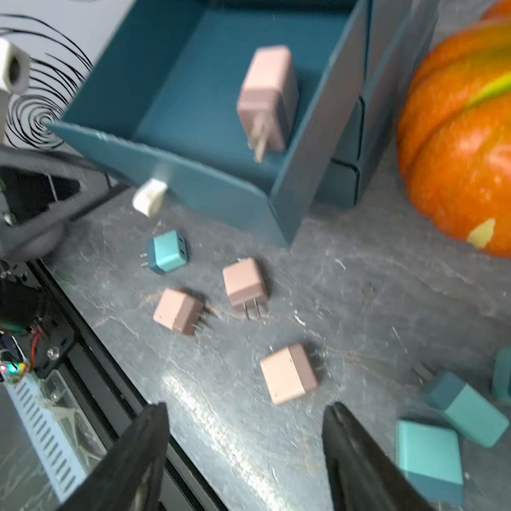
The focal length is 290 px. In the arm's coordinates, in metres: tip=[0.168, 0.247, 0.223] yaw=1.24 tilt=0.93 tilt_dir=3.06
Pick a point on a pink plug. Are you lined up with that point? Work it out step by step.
Pink plug: pixel (268, 98)
Spot straight below the gripper: (314, 402)
Error right in the image: about 0.008 m (as if seen from straight overhead; perspective puts the point's pixel left of the landing spot)
Error up in the image: about 0.156 m
Image right, in the arm's axes = (cos(yaw), sin(yaw)) = (cos(1.24), sin(1.24)) = (0.325, 0.946)
Image up, in the arm's axes = (-sin(yaw), cos(yaw)) = (-0.946, 0.325)
Move = error right * image right + error up * image up = 0.008 * (0.325, 0.946) + 0.156 * (-0.946, 0.325) = (-0.145, 0.058) m
Goal = tip + move = (0.168, 0.247) + (-0.145, 0.058) = (0.023, 0.305) m
Distance to move = sqrt((-0.145)^2 + 0.058^2) = 0.156 m
Lined up (within 0.02 m)? 0.156 >= 0.02, so no
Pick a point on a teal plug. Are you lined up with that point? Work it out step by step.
Teal plug: pixel (472, 416)
Spot straight below the gripper: (314, 402)
Error right in the image: about 0.116 m
Error up in the image: about -0.006 m
Image right, in the arm's axes = (cos(yaw), sin(yaw)) = (cos(1.24), sin(1.24)) = (0.325, 0.946)
Image up, in the arm's axes = (-sin(yaw), cos(yaw)) = (-0.946, 0.325)
Move = error right * image right + error up * image up = 0.116 * (0.325, 0.946) + (-0.006) * (-0.946, 0.325) = (0.043, 0.108) m
Goal = tip + move = (0.168, 0.247) + (0.043, 0.108) = (0.211, 0.355) m
Distance to move = sqrt(0.043^2 + 0.108^2) = 0.116 m
Lined up (within 0.02 m)? 0.116 >= 0.02, so no
